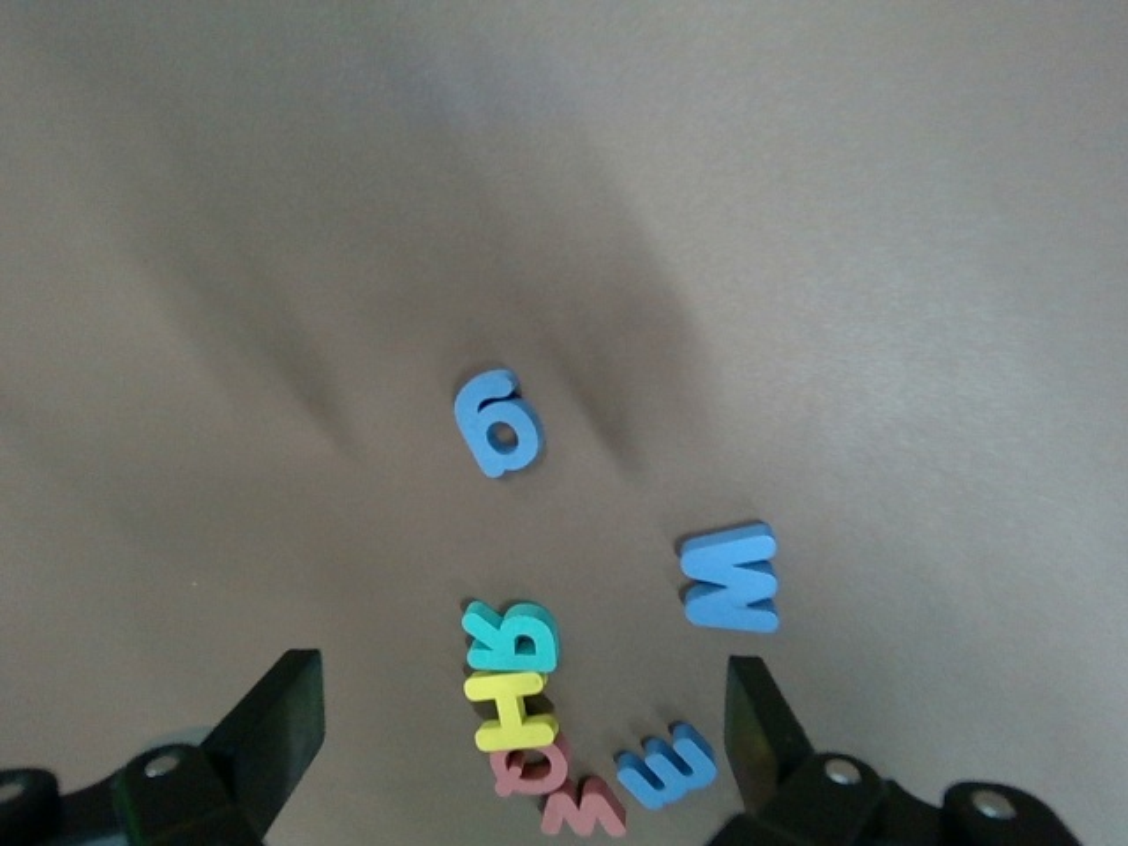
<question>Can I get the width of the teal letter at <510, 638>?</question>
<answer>The physical width of the teal letter at <510, 638> comes out to 0.033 metres.</answer>
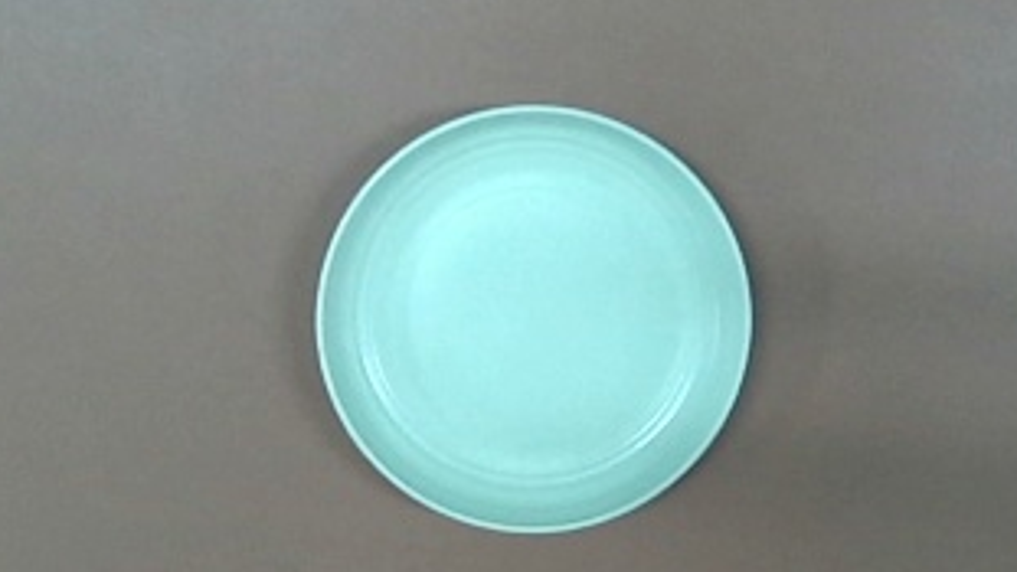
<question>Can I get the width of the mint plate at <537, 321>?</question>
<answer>The physical width of the mint plate at <537, 321> comes out to 0.200 metres.</answer>
